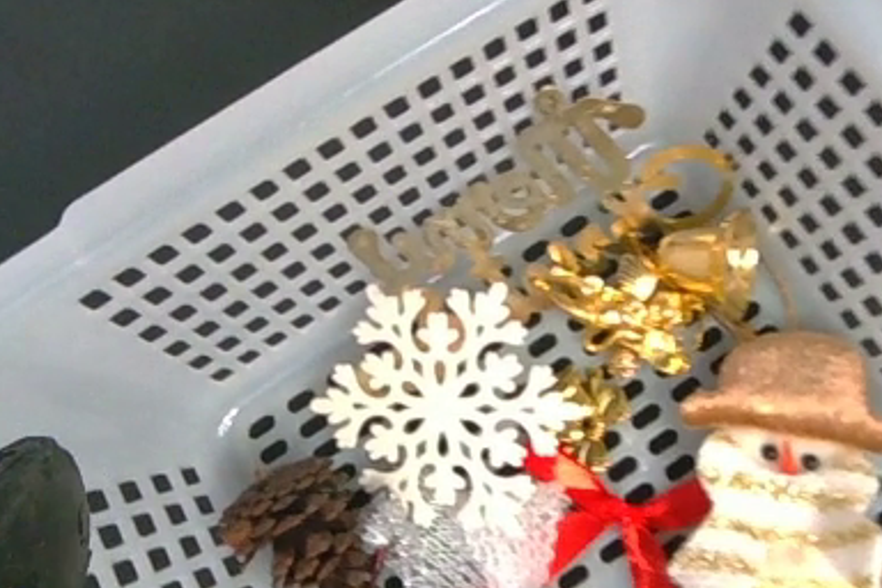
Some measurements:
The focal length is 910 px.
Tell me if the pine cone seen at x=302, y=506 would slide into a 2 centimeters opening without touching the sides. Answer: no
